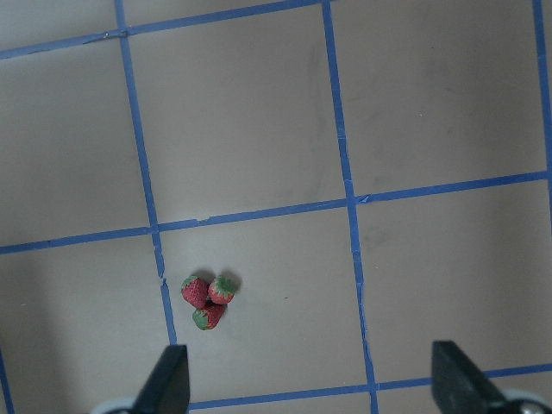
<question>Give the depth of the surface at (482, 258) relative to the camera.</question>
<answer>48.3 centimetres</answer>
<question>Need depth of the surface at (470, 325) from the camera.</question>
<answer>49.3 centimetres</answer>
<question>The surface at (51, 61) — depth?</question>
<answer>48.1 centimetres</answer>
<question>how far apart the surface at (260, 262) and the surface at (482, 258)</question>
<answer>27.0 centimetres</answer>
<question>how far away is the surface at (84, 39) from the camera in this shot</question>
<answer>47.7 centimetres</answer>
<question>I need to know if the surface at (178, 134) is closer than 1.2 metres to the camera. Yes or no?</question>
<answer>yes</answer>
